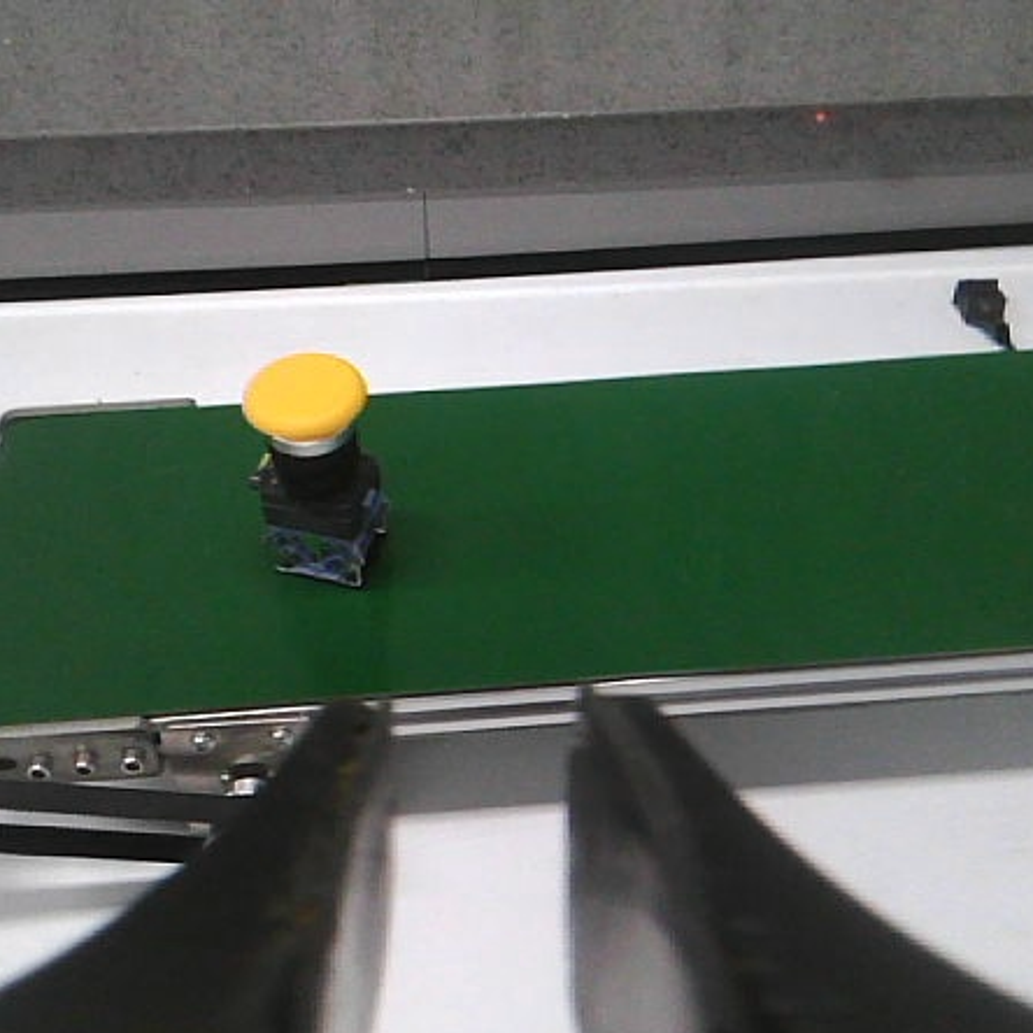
Report the depth value at the yellow button at pixel [303, 396]. Roughly is fine. Tell me briefly.
In camera coordinates, the yellow button at pixel [303, 396] has a depth of 14in.
Check whether the width of the yellow button at pixel [303, 396] is under 4in. True or false?
True.
